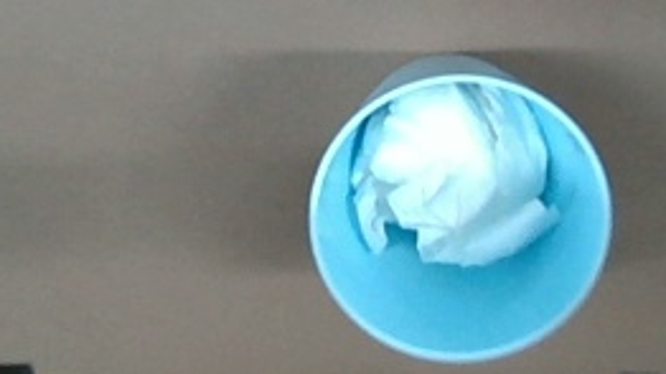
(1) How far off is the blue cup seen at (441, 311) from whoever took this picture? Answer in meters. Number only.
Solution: 0.277
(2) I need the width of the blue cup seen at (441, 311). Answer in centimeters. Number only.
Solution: 8.4
